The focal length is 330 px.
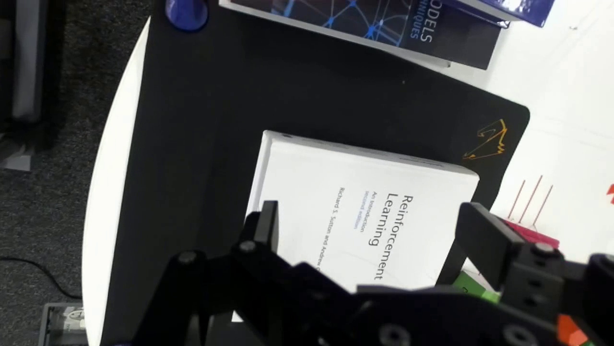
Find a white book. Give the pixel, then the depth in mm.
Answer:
(355, 178), 310 mm

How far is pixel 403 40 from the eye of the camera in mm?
264

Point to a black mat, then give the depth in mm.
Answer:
[201,120], 282 mm

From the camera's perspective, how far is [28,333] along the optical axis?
108.1 cm

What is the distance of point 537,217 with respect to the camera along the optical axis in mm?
491

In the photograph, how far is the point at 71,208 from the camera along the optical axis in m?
0.982

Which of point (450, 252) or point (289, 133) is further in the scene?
point (450, 252)

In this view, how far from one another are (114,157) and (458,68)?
0.345 metres

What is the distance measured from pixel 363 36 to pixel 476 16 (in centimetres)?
10.6

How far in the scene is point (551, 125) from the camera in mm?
430

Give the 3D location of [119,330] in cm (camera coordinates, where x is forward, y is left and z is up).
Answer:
(32.8, 18.3, -15.8)

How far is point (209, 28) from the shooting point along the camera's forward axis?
10.20 inches

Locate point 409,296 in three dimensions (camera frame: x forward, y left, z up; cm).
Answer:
(8.5, -2.8, -3.2)

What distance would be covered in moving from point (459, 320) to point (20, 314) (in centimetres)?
141.3

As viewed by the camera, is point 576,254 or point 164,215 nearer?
point 164,215

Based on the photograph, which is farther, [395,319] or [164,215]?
[164,215]

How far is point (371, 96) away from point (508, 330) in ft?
0.915

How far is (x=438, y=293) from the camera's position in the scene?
0.283 feet

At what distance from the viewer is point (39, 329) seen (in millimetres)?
1088
